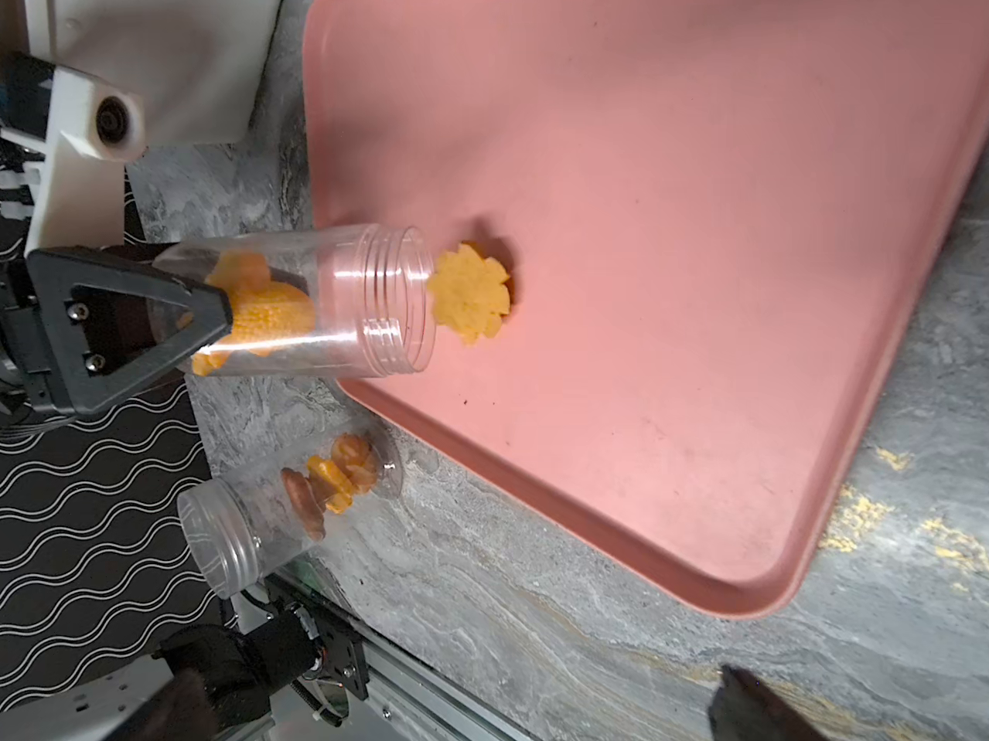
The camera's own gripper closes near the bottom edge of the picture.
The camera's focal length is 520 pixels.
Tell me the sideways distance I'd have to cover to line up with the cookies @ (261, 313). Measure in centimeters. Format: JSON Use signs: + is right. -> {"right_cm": -9.2}
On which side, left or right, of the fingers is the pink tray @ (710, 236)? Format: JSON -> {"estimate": "right"}
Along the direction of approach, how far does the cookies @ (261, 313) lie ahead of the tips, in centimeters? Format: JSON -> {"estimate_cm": 16.0}
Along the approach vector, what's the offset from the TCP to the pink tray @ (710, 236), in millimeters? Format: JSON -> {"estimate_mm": 124}
